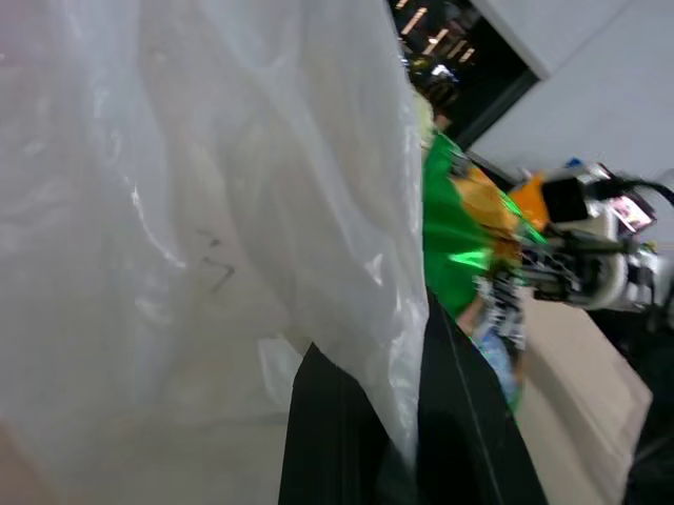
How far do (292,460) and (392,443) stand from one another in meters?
0.01

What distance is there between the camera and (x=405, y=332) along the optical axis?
0.06 meters

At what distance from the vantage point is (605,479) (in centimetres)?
38.0

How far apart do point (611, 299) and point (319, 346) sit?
0.34 meters

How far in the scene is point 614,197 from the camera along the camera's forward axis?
0.34 metres

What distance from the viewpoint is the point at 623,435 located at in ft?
1.53

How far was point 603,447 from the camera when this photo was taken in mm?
418

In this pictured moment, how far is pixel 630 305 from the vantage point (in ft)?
1.11

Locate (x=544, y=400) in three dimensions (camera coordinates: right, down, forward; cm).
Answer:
(19.8, 14.1, 39.6)

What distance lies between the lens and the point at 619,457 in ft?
1.40

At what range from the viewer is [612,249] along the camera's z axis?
32.2cm

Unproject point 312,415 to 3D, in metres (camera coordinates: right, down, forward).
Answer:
(-0.004, 0.023, 0.060)

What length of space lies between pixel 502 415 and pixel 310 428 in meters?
0.03

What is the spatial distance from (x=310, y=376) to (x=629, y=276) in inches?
14.00

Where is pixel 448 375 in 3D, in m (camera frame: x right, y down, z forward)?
(0.016, 0.018, 0.061)

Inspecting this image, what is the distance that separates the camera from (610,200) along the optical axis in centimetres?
33.7
